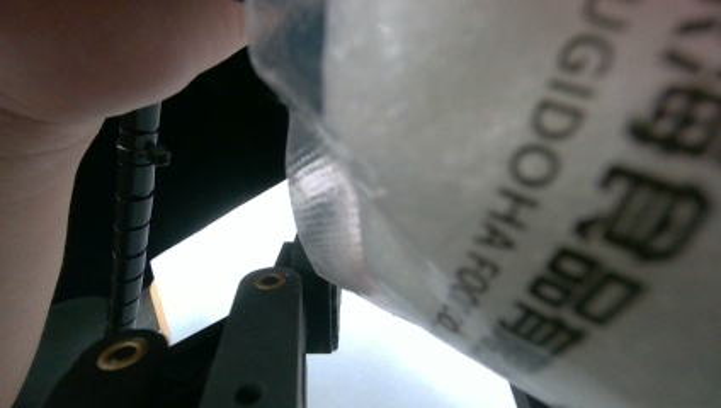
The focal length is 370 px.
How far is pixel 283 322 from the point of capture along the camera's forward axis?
70 millimetres

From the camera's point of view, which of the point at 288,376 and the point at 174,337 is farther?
the point at 174,337

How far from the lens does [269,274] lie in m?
0.084

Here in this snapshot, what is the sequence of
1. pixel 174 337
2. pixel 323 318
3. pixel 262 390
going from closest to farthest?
pixel 262 390 < pixel 323 318 < pixel 174 337

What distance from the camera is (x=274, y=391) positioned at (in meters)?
0.056

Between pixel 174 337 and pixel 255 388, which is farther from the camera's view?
pixel 174 337

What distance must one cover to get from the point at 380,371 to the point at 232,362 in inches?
7.84

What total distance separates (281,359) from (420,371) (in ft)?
0.637

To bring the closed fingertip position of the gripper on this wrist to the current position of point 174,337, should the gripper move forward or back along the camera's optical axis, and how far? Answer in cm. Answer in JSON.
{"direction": "forward", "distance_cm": 19.7}

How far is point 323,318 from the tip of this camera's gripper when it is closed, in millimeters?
36

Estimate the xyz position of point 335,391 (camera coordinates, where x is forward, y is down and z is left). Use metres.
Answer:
(0.237, 0.121, 0.015)

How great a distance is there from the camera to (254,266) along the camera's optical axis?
340 millimetres

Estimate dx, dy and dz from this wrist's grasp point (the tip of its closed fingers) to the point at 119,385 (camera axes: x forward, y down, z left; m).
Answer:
(-0.054, 0.023, 0.047)

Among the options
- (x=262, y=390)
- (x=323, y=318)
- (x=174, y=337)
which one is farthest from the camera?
(x=174, y=337)

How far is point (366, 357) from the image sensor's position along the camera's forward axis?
24.8 cm

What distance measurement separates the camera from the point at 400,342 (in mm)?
249

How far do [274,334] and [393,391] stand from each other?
188 millimetres

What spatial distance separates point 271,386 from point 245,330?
0.046 ft

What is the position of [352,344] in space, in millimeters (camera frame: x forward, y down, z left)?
(257, 98, 5)

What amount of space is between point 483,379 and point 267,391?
0.199 m

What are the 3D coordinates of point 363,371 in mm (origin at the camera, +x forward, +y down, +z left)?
(241, 110, -2)

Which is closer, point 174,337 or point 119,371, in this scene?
point 119,371

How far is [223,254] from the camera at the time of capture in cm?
36.2

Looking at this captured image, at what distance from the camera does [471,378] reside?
8.68 inches

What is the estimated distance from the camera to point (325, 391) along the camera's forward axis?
238 mm
